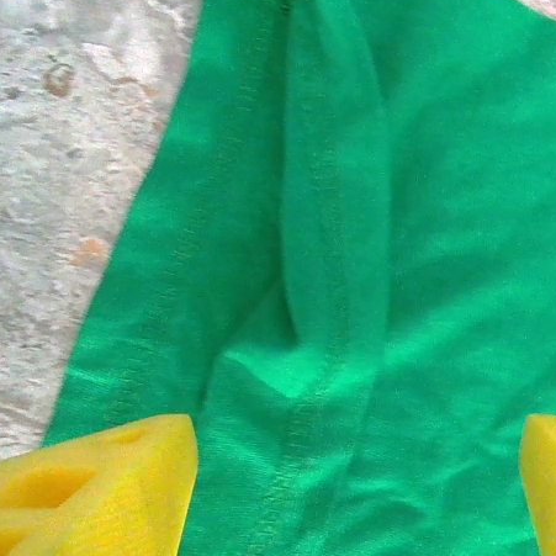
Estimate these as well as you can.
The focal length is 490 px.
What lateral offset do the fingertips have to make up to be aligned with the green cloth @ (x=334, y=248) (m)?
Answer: left by 0.006 m
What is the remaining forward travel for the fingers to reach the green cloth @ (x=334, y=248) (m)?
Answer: 0.051 m
